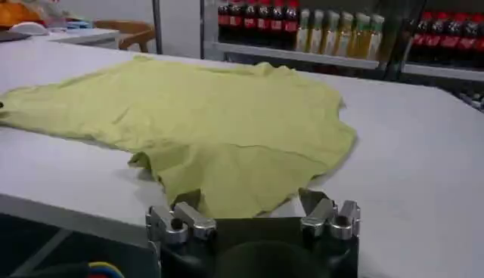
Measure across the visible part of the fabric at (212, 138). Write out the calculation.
Physical size ≈ 41.9 cm
Opposite edges: (26, 129), (351, 146)
Apparent size = √((351 − 26)² + (146 − 129)²) = 325 px
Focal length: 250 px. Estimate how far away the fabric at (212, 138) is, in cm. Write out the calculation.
Depth = focal length × physical size ÷ apparent size = 250 × 41.9 ÷ 325 = 32.2 cm
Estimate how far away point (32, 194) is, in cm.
21.9
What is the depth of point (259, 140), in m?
0.327
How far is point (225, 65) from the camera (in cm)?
68.6
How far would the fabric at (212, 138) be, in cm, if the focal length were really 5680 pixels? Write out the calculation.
Depth = focal length × physical size ÷ apparent size = 5680 × 41.9 ÷ 325 = 732.3 cm
